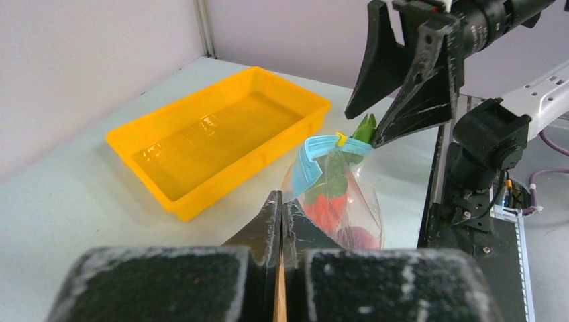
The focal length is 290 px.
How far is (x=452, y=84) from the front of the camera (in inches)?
9.80

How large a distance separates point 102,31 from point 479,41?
709 millimetres

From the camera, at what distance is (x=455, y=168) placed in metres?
0.480

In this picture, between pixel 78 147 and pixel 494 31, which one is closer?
pixel 494 31

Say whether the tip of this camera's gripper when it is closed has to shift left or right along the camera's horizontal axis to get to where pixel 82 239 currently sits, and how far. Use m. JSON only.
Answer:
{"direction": "left", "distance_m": 0.315}

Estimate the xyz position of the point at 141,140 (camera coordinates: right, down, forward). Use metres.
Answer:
(-0.292, -0.042, 0.577)

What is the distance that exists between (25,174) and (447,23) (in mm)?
718

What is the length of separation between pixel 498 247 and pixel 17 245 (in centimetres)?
71.4

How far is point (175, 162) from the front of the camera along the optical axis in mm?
556

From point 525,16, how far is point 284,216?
300 millimetres

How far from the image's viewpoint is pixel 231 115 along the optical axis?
663mm

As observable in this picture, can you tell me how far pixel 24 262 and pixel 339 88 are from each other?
2.282ft

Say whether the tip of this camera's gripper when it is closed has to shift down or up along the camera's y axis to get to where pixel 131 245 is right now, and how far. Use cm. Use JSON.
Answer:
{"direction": "down", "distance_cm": 10.8}

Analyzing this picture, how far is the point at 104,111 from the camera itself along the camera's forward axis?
26.87 inches

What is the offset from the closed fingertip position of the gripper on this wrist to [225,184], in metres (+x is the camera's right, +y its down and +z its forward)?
(-0.099, 0.019, 0.329)

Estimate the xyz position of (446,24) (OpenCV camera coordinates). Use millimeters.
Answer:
(121, -103, 216)

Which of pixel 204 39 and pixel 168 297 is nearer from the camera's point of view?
pixel 168 297

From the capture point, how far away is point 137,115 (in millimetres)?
688

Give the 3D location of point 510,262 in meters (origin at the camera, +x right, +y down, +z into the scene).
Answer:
(0.309, 0.139, 0.393)

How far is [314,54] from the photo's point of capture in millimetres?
800

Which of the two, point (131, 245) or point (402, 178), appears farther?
point (402, 178)

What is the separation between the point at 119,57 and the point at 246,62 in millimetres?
365

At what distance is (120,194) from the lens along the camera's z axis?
50.7 centimetres

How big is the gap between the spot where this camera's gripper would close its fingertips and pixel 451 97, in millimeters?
202

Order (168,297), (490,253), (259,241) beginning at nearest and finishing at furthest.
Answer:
1. (168,297)
2. (259,241)
3. (490,253)

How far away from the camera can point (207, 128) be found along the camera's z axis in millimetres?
629

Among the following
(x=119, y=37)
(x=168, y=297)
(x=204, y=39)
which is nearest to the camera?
(x=168, y=297)
